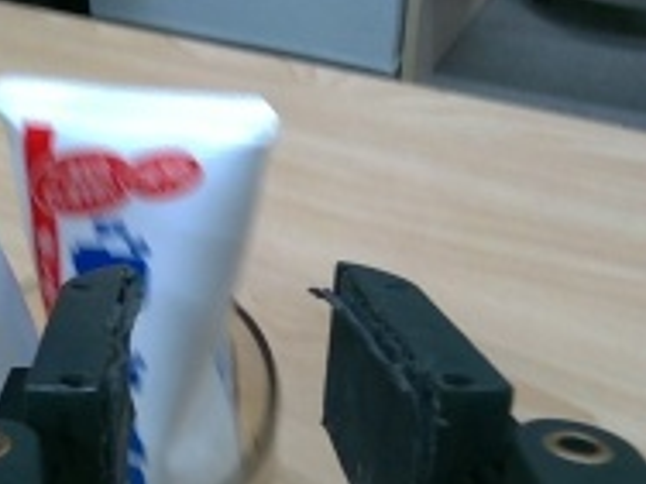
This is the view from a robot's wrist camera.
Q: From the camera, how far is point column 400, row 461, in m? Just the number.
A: 0.081
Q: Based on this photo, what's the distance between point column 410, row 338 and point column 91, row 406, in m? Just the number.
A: 0.035
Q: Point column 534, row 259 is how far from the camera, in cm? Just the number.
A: 33.6
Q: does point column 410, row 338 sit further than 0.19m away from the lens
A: no
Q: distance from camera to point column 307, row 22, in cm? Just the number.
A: 146.7
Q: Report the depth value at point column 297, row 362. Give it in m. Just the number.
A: 0.288
